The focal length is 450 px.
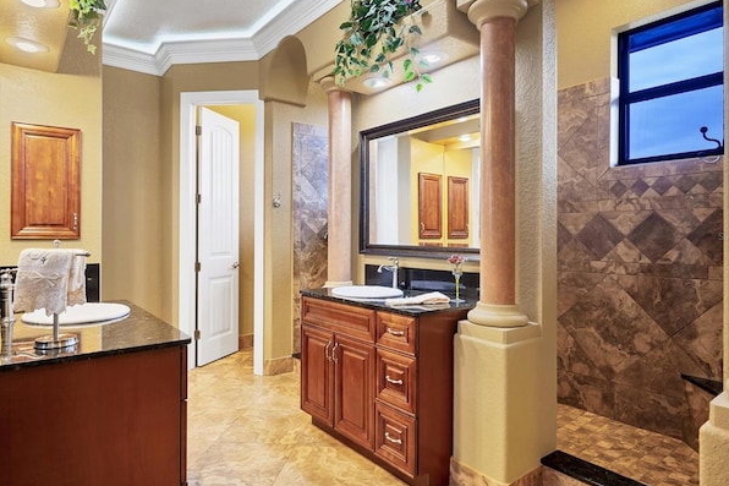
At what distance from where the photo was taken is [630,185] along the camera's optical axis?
9.21 ft

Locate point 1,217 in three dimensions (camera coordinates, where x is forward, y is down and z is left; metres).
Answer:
(2.62, -0.15, 2.07)

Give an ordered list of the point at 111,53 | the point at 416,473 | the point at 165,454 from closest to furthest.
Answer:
the point at 165,454 → the point at 416,473 → the point at 111,53

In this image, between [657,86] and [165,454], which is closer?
[165,454]

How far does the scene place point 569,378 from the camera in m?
3.15

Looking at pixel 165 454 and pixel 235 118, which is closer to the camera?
pixel 165 454

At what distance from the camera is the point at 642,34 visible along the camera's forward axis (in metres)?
2.86

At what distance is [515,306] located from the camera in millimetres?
2134

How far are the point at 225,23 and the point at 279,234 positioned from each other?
1.81 metres

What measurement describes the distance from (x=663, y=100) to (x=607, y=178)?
0.56 meters

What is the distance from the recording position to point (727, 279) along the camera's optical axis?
1.42 m

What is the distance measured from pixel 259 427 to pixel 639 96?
3.23m

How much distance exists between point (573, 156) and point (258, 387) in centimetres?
294

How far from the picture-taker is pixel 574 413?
3030mm

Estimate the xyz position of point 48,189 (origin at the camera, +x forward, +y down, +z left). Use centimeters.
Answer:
(303, -36, 209)

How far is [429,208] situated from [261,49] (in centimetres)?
222

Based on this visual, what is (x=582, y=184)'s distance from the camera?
3.03 m

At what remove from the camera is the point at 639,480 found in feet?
6.93

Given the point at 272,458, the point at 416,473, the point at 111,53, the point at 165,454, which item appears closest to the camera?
the point at 165,454

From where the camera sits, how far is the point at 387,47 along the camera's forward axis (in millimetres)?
2585

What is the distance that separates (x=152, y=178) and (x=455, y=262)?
3.18 metres

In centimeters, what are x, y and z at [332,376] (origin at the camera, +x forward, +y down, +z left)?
(271, 79, 19)
